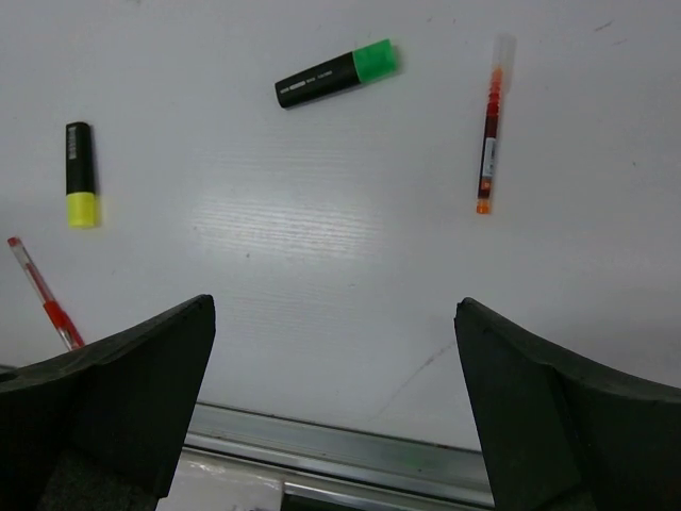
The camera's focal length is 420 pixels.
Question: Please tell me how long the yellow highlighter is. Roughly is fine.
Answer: About 104 millimeters

